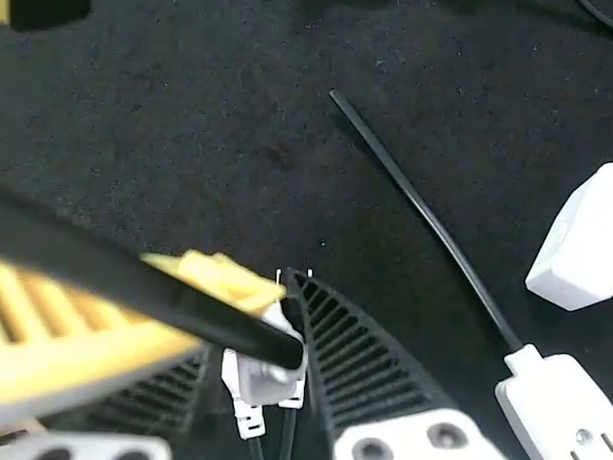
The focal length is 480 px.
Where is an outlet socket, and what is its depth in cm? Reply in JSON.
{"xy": [569, 423], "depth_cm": 15.6}
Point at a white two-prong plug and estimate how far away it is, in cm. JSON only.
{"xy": [250, 418], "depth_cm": 18.4}
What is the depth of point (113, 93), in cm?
23.8
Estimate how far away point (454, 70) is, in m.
0.221
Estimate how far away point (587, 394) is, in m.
0.159
